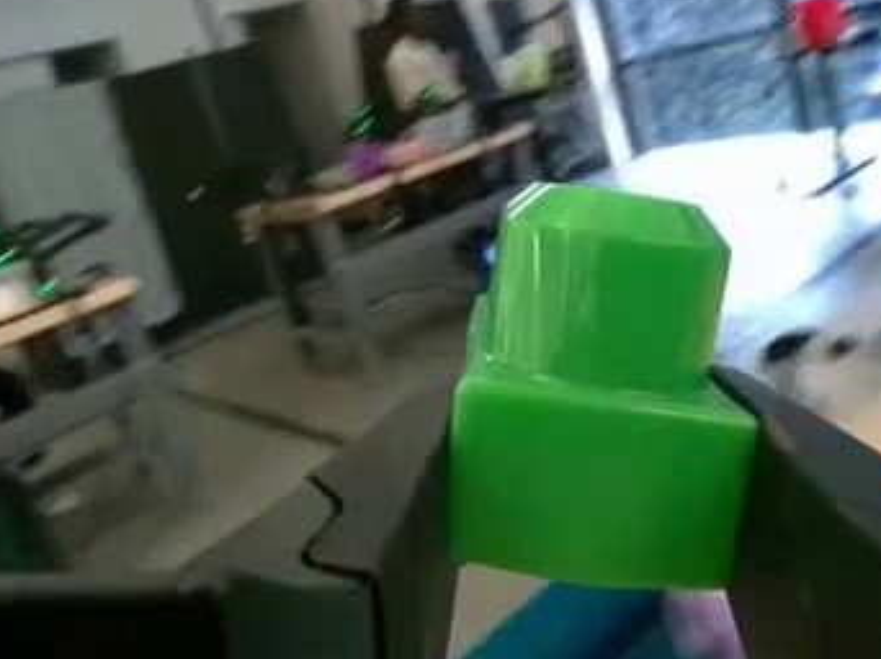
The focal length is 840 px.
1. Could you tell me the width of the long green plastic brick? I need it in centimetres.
3.0cm.
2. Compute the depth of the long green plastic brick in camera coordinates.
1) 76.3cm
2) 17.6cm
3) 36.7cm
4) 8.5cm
4
